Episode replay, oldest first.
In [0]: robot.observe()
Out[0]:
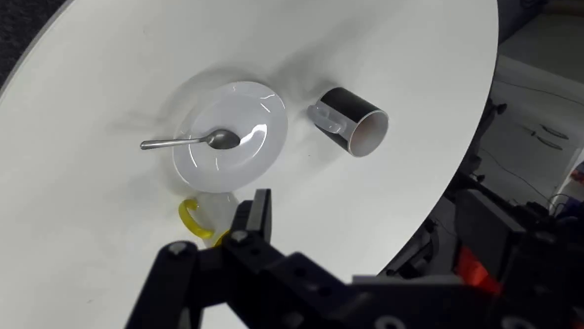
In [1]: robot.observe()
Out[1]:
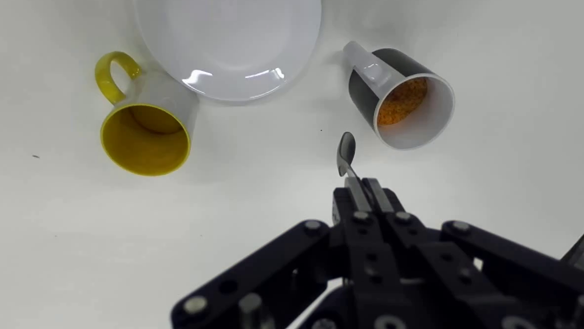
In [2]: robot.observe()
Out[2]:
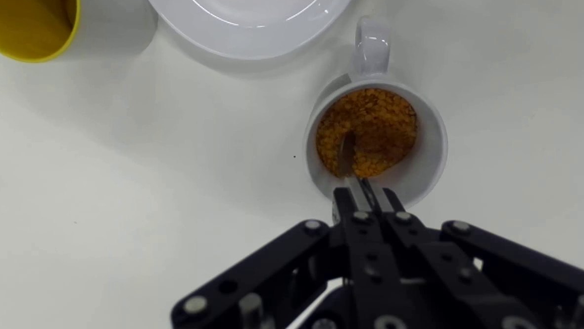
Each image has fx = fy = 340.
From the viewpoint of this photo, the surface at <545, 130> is eleven inches away.
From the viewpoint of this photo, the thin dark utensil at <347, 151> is ten inches away.
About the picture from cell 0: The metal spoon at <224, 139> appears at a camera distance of twenty inches.
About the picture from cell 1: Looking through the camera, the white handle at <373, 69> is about thirteen inches away.
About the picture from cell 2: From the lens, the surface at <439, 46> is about eleven inches away.
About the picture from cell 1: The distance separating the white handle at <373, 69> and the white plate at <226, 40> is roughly six inches.
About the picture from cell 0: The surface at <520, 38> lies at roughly ninety-two inches from the camera.
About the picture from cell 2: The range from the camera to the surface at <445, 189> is twelve inches.
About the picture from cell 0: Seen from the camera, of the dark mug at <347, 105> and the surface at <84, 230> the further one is the dark mug at <347, 105>.
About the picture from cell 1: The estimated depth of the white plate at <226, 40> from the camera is fifteen inches.
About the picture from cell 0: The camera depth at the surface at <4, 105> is thirteen inches.
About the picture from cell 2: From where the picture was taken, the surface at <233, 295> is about three inches away.
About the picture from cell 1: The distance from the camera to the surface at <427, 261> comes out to four inches.
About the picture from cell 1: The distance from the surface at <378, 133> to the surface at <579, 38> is thirteen inches.
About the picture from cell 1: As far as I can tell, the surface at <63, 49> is fourteen inches from the camera.
